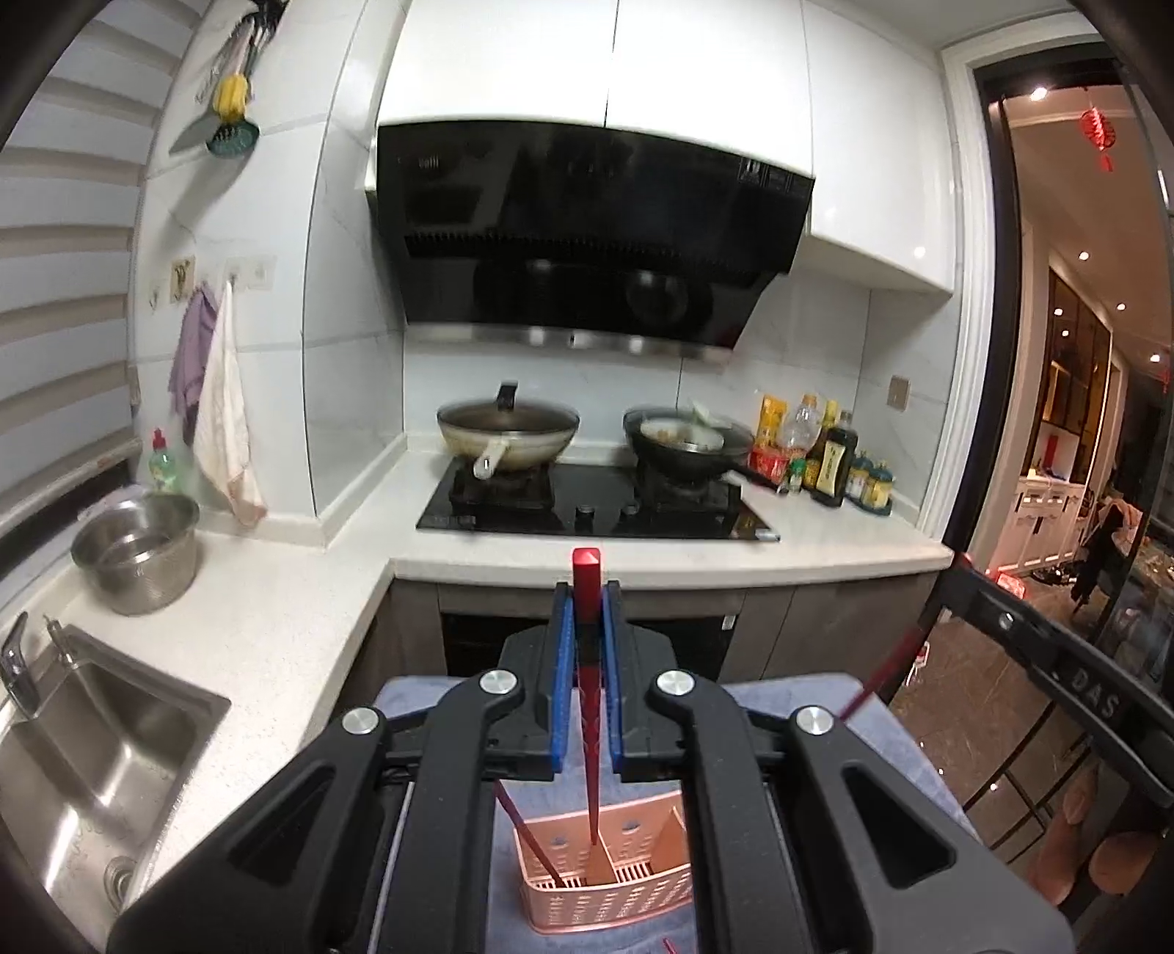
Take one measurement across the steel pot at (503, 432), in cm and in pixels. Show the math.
Physical span ≈ 27.2 cm
Edges: (452, 451), (562, 407)
Span in the image = √((562 − 452)² + (451 − 407)²) = 118 px
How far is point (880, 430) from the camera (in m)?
1.225
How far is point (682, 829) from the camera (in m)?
0.272
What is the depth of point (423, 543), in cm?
78.8
